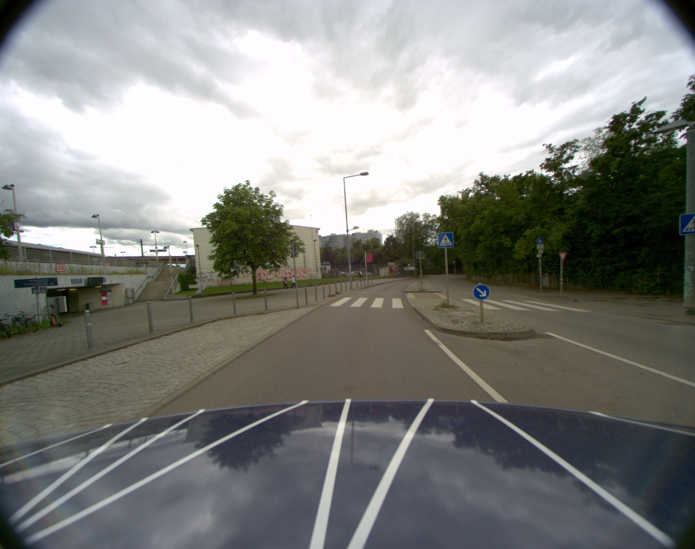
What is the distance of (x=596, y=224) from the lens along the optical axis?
1417 cm

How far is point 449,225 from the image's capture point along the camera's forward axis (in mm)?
42036

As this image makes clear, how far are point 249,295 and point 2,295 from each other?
1559 cm

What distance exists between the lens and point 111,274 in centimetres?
2667

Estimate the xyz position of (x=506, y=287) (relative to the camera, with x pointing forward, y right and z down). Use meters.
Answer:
(22.14, 14.26, 0.92)

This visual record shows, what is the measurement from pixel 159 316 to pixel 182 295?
639 inches

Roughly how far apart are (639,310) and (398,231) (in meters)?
44.9

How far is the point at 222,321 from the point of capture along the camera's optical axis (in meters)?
8.92

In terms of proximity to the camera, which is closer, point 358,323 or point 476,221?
point 358,323

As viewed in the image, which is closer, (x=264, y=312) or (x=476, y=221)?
(x=264, y=312)

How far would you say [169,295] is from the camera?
30.0 metres

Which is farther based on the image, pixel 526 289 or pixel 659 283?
pixel 526 289

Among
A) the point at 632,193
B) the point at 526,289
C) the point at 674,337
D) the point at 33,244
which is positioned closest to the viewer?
the point at 674,337

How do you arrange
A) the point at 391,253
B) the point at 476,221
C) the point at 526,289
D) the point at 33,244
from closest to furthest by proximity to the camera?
1. the point at 526,289
2. the point at 476,221
3. the point at 33,244
4. the point at 391,253

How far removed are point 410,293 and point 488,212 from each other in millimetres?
10031

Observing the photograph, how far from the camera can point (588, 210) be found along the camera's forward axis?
43.3 ft

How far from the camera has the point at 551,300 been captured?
1378 centimetres

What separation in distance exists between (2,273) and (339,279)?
3139 centimetres

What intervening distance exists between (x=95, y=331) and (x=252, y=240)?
14739 millimetres

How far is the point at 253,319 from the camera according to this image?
935cm

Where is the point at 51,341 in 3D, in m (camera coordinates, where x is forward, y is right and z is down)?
(8.98, -10.96, 2.37)

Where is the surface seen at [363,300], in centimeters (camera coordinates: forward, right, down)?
(1585, 95, 148)

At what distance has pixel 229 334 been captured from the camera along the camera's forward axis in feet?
22.9
